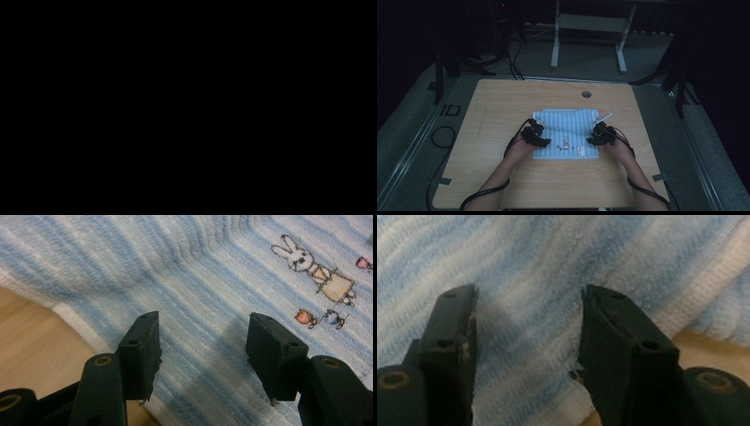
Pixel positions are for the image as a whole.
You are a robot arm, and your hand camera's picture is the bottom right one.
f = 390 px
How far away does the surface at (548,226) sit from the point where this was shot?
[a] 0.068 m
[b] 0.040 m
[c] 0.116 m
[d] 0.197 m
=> [c] 0.116 m
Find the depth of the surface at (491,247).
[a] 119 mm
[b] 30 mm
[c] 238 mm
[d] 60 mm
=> [a] 119 mm
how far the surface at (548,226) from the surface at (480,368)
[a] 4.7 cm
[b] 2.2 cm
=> [a] 4.7 cm
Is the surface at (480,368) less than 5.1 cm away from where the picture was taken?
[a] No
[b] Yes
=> [a] No
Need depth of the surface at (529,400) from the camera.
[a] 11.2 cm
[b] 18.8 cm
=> [a] 11.2 cm
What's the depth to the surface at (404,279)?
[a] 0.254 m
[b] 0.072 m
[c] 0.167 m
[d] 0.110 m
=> [d] 0.110 m
